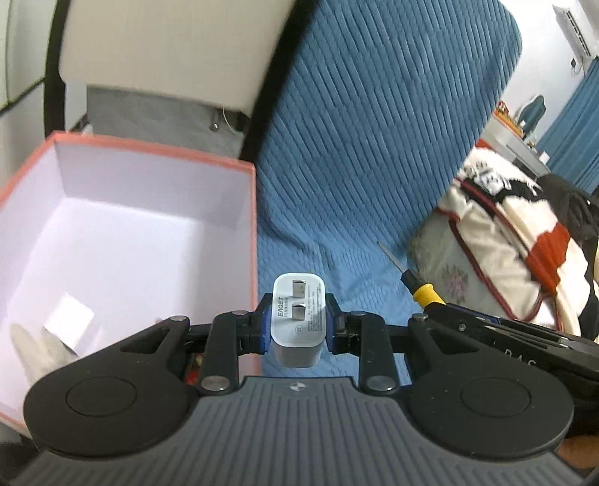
> How far apart, point to point, are the white plug charger at <298, 317> and the pink box at <157, 157>? Round it. Answer in a sentence.
They're about 30 cm apart.
> For this image, determine the depth of the spot at <277, 211>. Round it. Answer in a sentence.
It's 43 cm away.
> is the spot at <352, 123> more distant from the lens than the white plug charger at <298, 317>
Yes.
> Of the two, the pink box at <157, 157> and the blue ribbed sofa cover at <374, 149>, which one is farther back? Answer in a sentence.
It would be the blue ribbed sofa cover.
> the spot at <130, 328> vs the spot at <206, 208>, which is further away
Answer in a sentence.
The spot at <206, 208> is further.
> The spot at <244, 177> — depth? Round it. Tell me briefly.
Roughly 36 cm.
> Quick one: the spot at <425, 46> or the spot at <249, 424>, which is farther out from the camera? Answer in a sentence.
The spot at <425, 46> is more distant.
> Please determine how far apart the blue ribbed sofa cover at <374, 149> and the spot at <425, 46> are. Round it. Answer in a sentence.
It's about 18 cm.
